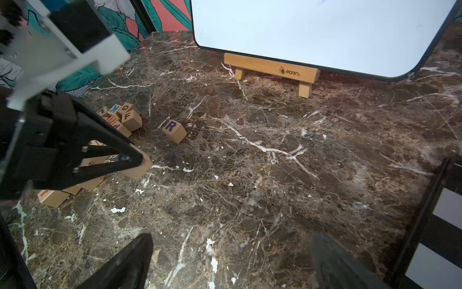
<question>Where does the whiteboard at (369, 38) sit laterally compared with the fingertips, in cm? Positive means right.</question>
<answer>+18.8</answer>
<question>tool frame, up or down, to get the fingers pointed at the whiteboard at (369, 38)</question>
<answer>up</answer>
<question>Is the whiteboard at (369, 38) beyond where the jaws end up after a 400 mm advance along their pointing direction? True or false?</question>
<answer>false</answer>
